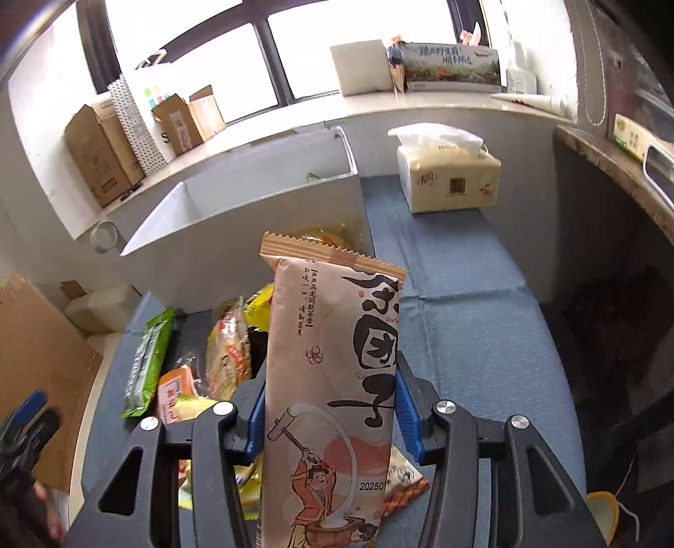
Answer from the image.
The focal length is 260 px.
does the tissue box at column 449, row 178 sit further than 0.1 m away from the lens
(Y/N) -> Y
Ranking the point at column 477, row 345 and the long beige snack packet at column 333, row 363 by distance from the camera, which comes out farther? -> I'd go with the point at column 477, row 345.
The point at column 180, row 428 and the point at column 497, row 359: which one is nearer to the camera? -> The point at column 180, row 428, I think.
Need depth of the point at column 207, row 269 from the camera. In meters, please. -> Somewhere near 0.258 m.
Say the depth of the point at column 219, row 201. In meters, please. -> 0.404 m from the camera.
Tell me the distance from the viewpoint to the point at column 303, row 431. In meters, please. -> I'd estimate 0.078 m.
Quick one: depth of the point at column 338, row 334 (meters)? -> 0.090 m or so.
how far is the long beige snack packet at column 333, row 363 from the point at column 338, row 334 in real life
In meters, please. -> 0.011 m
